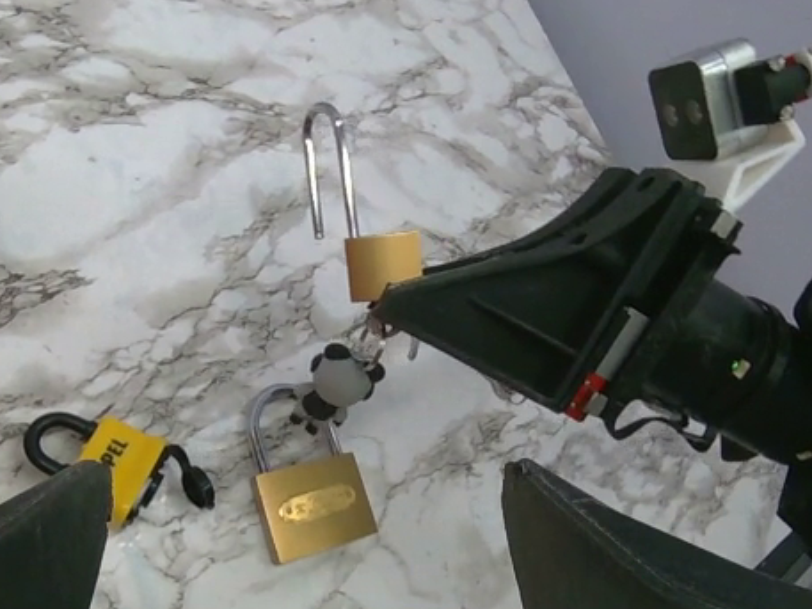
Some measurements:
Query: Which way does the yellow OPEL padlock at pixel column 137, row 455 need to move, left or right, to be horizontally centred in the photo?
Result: Right.
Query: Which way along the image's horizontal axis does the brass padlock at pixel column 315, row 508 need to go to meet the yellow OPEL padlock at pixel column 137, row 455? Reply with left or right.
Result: Left.
